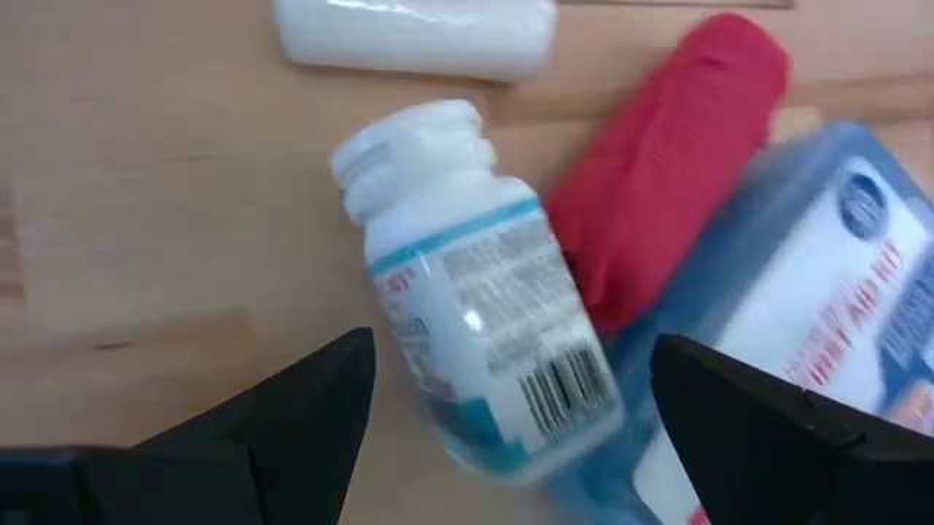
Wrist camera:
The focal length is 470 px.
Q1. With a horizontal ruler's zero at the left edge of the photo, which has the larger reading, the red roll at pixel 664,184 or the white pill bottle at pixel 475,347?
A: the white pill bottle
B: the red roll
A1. B: the red roll

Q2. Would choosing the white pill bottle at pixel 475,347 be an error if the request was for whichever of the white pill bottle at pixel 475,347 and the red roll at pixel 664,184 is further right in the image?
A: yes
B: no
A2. A: yes

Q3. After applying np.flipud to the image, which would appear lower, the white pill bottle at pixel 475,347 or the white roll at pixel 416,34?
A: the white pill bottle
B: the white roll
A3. B: the white roll

